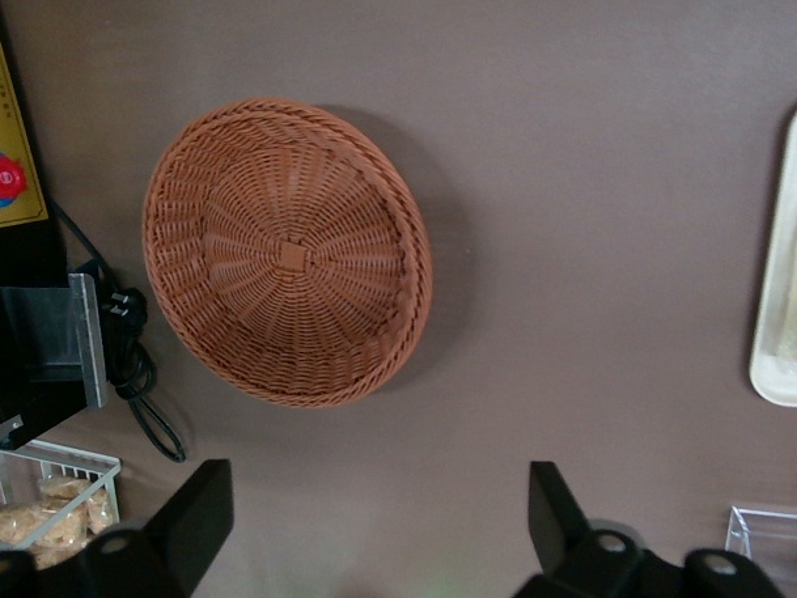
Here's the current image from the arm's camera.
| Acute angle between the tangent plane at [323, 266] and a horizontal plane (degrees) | 0 |
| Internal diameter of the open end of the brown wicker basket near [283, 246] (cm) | 27 |
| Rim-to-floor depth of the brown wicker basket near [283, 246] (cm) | 4 |
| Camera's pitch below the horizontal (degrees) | 65 |
